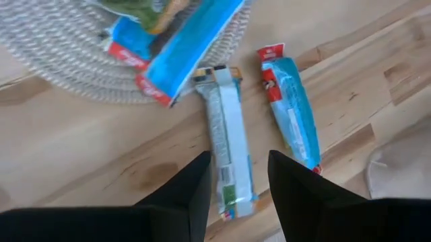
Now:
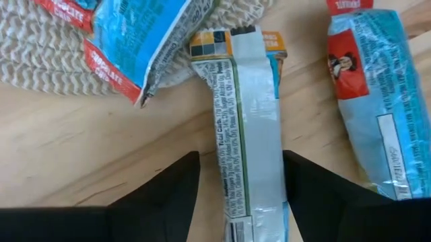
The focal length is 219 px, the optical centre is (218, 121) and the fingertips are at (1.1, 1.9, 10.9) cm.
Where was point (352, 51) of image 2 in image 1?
[273, 78]
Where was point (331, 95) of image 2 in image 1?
[266, 100]
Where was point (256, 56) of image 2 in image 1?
[227, 81]
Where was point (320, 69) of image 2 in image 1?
[260, 86]
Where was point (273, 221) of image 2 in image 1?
[243, 165]
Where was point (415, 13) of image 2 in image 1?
[304, 56]
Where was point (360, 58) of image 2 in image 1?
[277, 81]
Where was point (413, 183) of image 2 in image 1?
[305, 141]
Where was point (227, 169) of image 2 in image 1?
[218, 139]
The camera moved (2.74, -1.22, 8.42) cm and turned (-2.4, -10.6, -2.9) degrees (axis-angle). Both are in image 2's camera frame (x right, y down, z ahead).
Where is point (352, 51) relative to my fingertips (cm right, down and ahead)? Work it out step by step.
In image 1: (273, 78)
Lens distortion: small
With the camera's turn undone = (273, 78) rotated by (2.4, 10.6, 2.9) degrees = (322, 69)
Shift in x = 322 − 352 = -30 px
Pixels from centre = 322 − 218 = 104 px
Depth = (focal length × move right − pixels from centre × move ahead) ÷ shift = (219 × 2.74 − 104 × 8.42) ÷ (-30) = (600.06 − 875.68) ÷ (-30) = -275.62 ÷ (-30) = 9.2 cm
Right of the camera = (x − centre x) × depth ÷ focal length = (352 − 218) × 9.2 ÷ 219 = 5.6 cm
Down from the camera = (y − centre y) × depth ÷ focal length = (51 − 121) × 9.2 ÷ 219 = -2.9 cm
From the fingertips = (right, down, depth) − fingertips = (5.6, -2.9, 9.2) − (1.1, 1.9, 10.9) = (4.5, -4.8, -1.7) cm
Between the fingers? no
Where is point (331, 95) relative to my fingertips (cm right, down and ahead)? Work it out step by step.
In image 1: (266, 100)
Lens distortion: small, but the point shifts too little to triangulate reliably
Depth ≈ 11.1 cm
Right of the camera = (x − centre x) × depth ÷ focal length = (331 − 218) × 11.1 ÷ 219 = 5.7 cm
Down from the camera = (y − centre y) × depth ÷ focal length = (95 − 121) × 11.1 ÷ 219 = -1.3 cm
From the fingertips = (right, down, depth) − fingertips = (5.7, -1.3, 11.1) − (1.1, 1.9, 10.9) = (4.6, -3.2, 0.2) cm
Between the fingers? no
